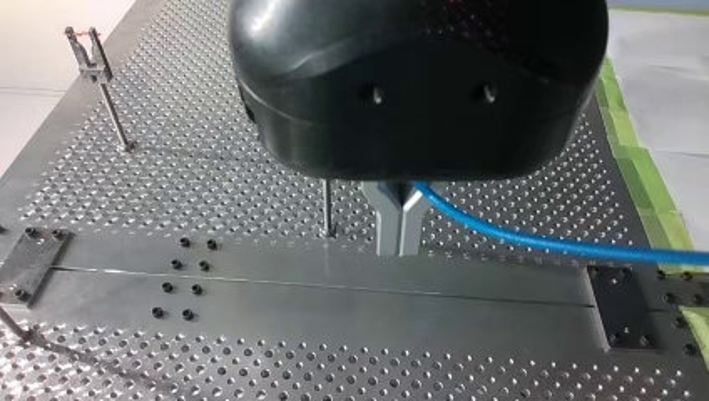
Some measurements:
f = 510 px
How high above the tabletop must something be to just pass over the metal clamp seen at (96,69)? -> approx. 6.2in
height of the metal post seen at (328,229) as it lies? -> approx. 1.9in
